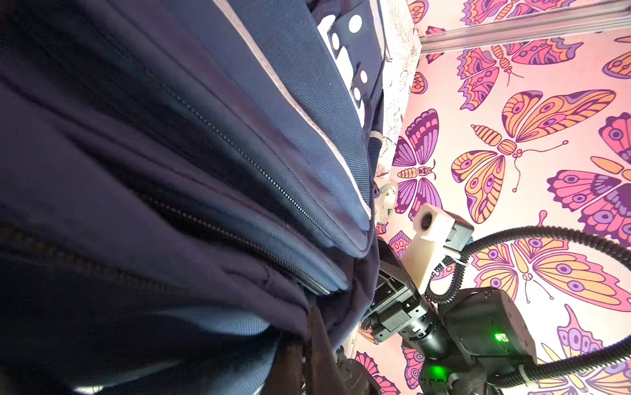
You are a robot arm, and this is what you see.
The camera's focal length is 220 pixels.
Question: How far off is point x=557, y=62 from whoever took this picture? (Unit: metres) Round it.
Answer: 0.49 m

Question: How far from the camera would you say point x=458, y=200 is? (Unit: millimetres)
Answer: 579 mm

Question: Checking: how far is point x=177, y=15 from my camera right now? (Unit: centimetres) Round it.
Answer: 7 cm

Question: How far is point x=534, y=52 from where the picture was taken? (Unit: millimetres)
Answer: 512 mm

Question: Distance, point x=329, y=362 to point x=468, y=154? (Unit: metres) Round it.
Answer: 0.67 m

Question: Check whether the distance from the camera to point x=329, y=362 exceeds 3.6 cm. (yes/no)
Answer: Yes

